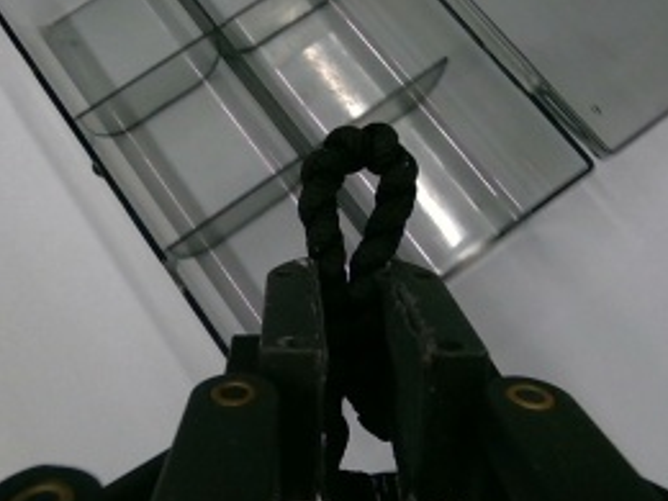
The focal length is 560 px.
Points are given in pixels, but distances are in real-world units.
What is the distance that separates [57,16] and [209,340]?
0.497ft

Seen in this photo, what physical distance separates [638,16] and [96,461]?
272mm

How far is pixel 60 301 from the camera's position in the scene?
20.1 cm

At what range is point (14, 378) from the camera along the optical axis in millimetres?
194

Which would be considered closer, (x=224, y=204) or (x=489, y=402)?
(x=489, y=402)

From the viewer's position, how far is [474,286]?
0.209 meters

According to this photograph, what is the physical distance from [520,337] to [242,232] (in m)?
0.108

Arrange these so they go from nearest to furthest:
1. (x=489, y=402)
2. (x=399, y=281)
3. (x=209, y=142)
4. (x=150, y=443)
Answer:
(x=489, y=402) → (x=399, y=281) → (x=150, y=443) → (x=209, y=142)

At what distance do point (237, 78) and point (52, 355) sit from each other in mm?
128

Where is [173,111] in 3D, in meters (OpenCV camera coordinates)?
(-0.064, -0.055, 0.218)

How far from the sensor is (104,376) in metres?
0.196

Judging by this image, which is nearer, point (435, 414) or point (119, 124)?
point (435, 414)

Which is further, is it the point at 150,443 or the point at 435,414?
the point at 150,443

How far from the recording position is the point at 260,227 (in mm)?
209

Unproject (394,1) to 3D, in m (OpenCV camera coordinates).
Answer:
(0.024, -0.103, 0.234)

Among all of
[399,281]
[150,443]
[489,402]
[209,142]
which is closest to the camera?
[489,402]

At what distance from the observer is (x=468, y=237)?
21.2 centimetres

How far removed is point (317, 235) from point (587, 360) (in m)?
0.154

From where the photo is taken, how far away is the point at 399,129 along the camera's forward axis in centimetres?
22.0

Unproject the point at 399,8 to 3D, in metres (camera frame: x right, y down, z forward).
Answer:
(0.026, -0.099, 0.234)

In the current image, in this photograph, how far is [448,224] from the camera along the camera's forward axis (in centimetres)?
21.3

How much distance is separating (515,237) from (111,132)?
6.21 inches

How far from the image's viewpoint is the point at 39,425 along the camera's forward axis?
0.627ft
